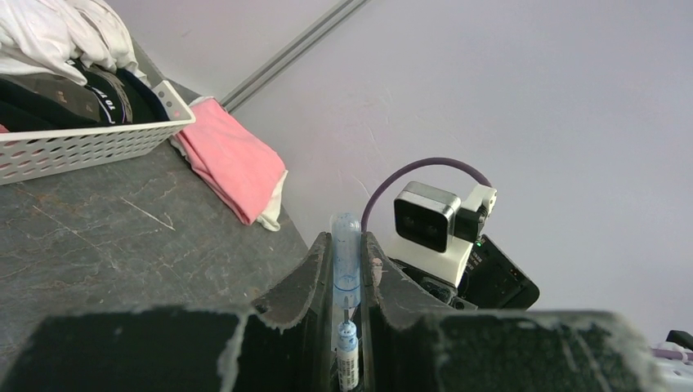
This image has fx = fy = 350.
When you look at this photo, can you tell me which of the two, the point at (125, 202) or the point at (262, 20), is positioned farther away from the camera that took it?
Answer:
the point at (262, 20)
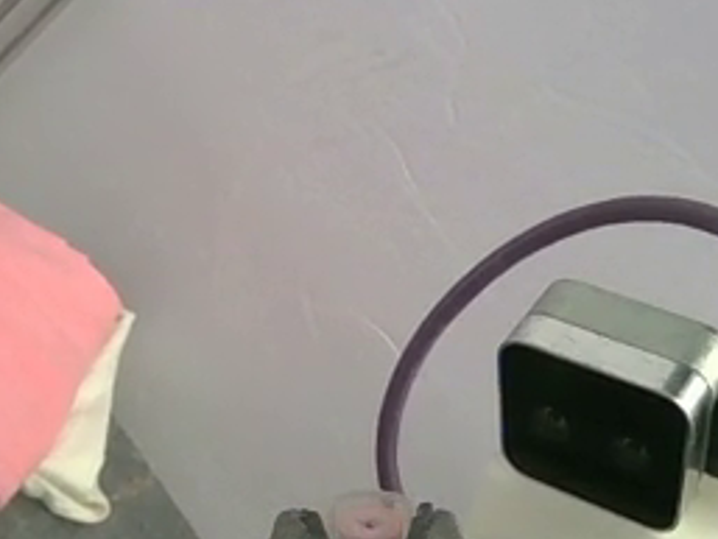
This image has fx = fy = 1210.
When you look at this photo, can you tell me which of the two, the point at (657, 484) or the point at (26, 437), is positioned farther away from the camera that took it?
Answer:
the point at (26, 437)
